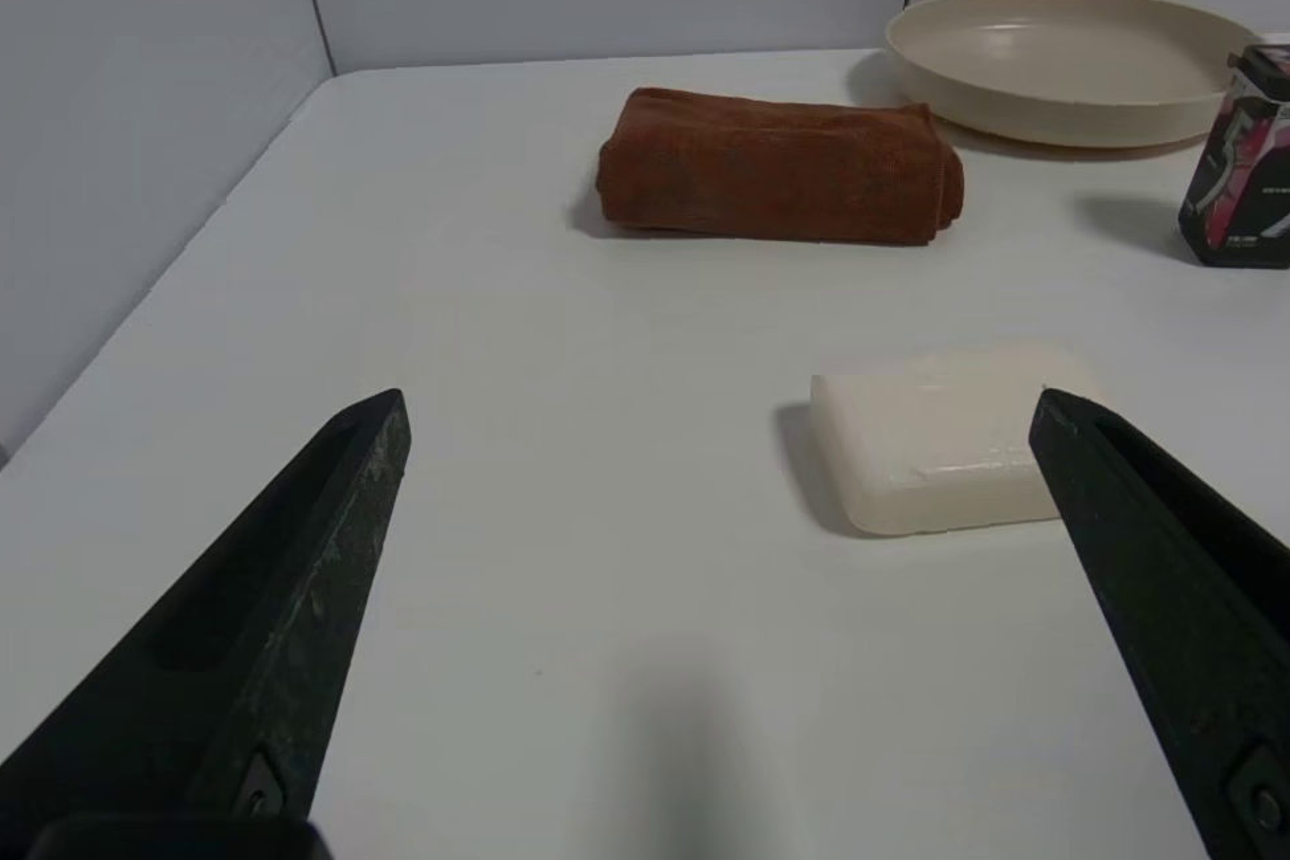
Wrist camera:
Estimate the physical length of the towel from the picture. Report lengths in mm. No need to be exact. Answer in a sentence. I'd guess 161 mm.
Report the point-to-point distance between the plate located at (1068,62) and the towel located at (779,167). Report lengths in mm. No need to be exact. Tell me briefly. Around 276 mm, point to point.
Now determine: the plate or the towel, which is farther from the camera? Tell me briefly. the plate
